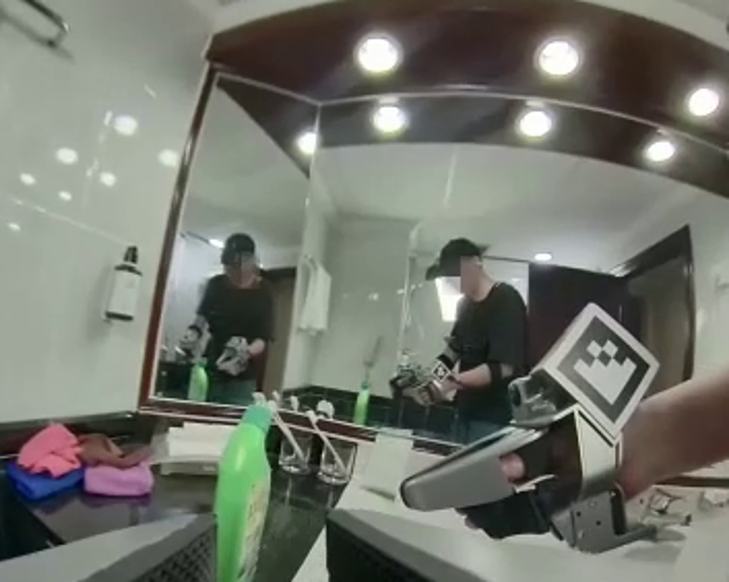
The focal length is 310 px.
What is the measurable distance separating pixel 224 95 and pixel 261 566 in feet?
4.008

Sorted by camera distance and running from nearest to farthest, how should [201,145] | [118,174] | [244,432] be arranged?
[244,432], [118,174], [201,145]

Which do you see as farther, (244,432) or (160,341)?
(160,341)

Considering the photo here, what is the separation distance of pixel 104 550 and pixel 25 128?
69.7 cm

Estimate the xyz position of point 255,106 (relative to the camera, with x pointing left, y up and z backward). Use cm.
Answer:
(33.5, 65.1, -97.6)

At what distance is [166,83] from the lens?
0.671m

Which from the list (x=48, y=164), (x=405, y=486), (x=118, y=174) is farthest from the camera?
(x=118, y=174)

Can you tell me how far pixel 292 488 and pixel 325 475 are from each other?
117mm

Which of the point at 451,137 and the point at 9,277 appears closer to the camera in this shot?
the point at 9,277

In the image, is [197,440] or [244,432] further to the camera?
[197,440]

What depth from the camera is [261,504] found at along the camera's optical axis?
0.269m

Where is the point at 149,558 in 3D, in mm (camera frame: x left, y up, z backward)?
(49, -65, -45)

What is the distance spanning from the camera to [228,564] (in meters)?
0.211

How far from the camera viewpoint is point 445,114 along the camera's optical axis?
1.112m

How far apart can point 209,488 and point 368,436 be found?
1.351 feet

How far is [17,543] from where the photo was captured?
7.46 inches

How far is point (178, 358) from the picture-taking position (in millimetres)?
697

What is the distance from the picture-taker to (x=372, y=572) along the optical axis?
63mm

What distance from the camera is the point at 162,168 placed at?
67.9 centimetres

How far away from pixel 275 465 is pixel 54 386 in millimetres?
563

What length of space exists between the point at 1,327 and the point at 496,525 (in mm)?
724

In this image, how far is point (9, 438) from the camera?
26.3 cm

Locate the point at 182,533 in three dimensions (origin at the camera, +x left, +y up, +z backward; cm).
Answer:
(4.8, -6.9, -6.0)
